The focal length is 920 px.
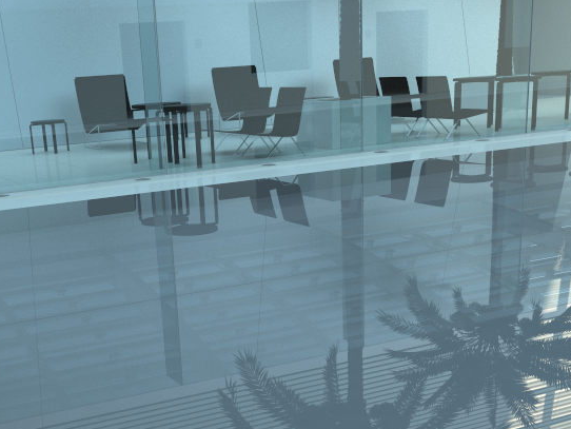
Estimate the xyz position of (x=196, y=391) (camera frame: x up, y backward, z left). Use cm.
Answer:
(-75, -385, 38)

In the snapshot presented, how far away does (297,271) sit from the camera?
6.05 metres

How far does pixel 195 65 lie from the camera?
449 inches

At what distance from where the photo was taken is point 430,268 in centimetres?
598

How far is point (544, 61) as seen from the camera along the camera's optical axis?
14094 mm

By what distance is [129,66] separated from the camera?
1099 cm

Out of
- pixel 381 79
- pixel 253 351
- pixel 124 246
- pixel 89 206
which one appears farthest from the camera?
pixel 381 79

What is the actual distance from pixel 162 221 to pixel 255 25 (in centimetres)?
427

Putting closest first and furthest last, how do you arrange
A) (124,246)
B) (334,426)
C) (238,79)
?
(334,426) < (124,246) < (238,79)

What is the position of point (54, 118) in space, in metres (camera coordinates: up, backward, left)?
(1.09, -10.62, 2.64)

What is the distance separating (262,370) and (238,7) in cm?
815

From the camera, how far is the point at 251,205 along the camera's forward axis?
896cm

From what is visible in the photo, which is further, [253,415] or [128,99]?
[128,99]

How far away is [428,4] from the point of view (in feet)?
42.5

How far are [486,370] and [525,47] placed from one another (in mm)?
10605

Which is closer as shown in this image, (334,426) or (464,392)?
(334,426)

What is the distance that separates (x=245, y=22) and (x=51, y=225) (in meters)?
4.39

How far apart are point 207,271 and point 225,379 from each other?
7.29ft

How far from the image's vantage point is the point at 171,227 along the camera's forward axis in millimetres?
7947

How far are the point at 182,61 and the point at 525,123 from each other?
546 cm

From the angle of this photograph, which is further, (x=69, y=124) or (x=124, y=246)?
(x=69, y=124)

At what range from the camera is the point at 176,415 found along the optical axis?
3.58 metres

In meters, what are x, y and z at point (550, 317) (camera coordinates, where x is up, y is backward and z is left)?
(-0.53, -4.77, -1.34)
